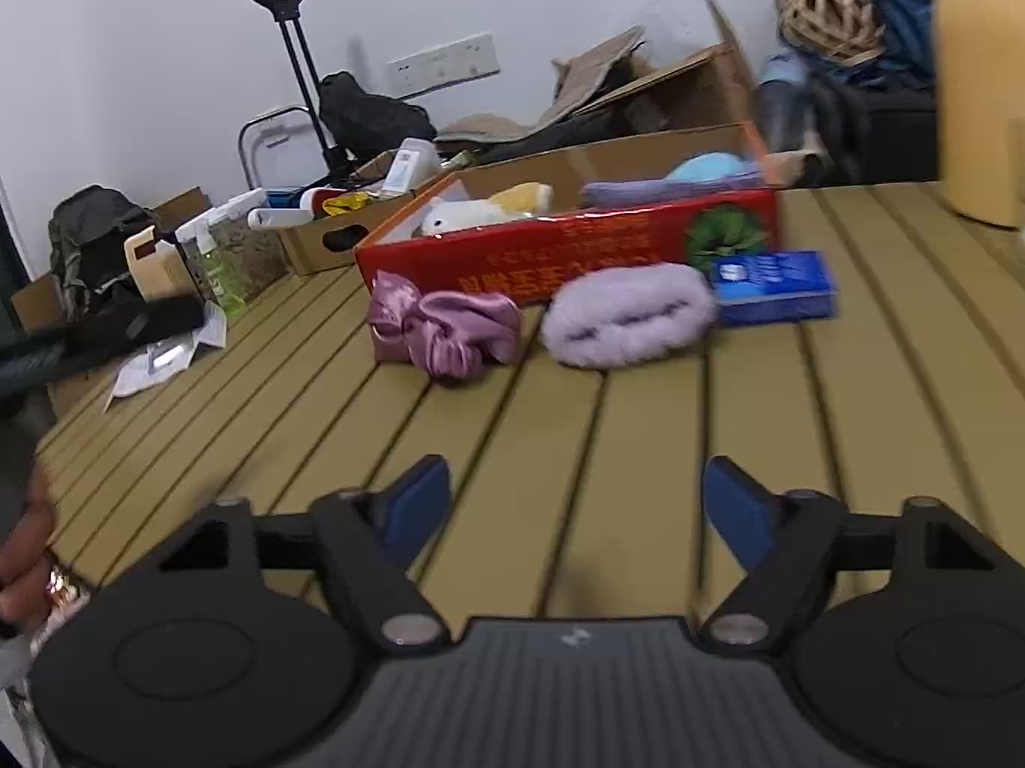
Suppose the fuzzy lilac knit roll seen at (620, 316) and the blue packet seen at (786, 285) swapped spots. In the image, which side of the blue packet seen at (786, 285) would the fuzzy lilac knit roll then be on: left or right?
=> right
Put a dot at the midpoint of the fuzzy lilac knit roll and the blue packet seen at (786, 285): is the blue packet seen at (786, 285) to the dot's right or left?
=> right
